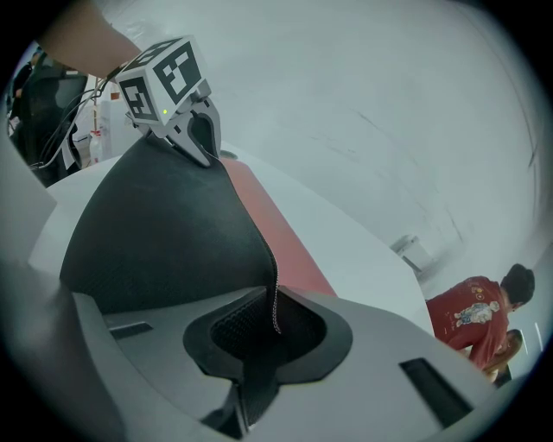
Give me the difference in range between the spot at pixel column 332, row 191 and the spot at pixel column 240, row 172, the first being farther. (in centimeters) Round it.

21 centimetres.

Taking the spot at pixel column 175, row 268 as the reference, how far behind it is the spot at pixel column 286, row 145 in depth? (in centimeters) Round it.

36 centimetres.

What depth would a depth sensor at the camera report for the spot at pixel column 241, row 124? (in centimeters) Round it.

46 centimetres.

